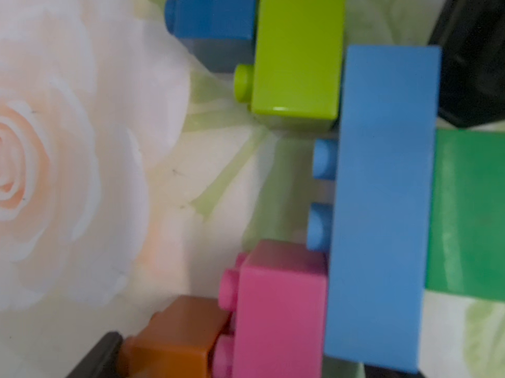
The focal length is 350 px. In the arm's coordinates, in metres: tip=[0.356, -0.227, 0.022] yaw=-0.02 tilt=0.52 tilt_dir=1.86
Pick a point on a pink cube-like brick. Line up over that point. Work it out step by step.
Pink cube-like brick: pixel (274, 291)
Going straight down, the gripper lands at: (248, 352)
Error right in the image ≈ 0.009 m
Error up in the image ≈ 0.020 m
Image right, in the arm's axes = (cos(yaw), sin(yaw)) = (cos(-0.02), sin(-0.02)) = (1.000, -0.020)
Image up, in the arm's axes = (-sin(yaw), cos(yaw)) = (0.020, 1.000)
Move = error right × image right + error up × image up = 0.009 × (1.000, -0.020) + 0.020 × (0.020, 1.000) = (0.009, 0.020) m
Goal = tip + move = (0.356, -0.227) + (0.009, 0.020) = (0.365, -0.207) m
Length of the move = √(0.009² + 0.020²) = 0.022 m
Already lined up (within 0.02 m)? 0.022 ≥ 0.02, so no
